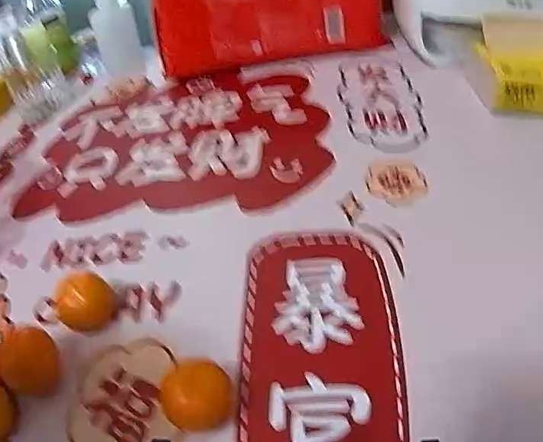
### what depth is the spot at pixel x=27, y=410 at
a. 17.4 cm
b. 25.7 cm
b.

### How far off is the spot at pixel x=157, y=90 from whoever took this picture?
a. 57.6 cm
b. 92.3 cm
a.

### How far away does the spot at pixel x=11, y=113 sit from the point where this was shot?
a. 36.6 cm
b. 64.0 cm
b.

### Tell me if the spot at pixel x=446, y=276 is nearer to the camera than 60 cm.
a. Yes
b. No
a.

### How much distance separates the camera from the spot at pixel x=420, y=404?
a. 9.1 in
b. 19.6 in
a.

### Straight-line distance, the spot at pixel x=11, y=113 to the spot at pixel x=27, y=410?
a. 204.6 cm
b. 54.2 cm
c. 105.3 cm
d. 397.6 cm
b.

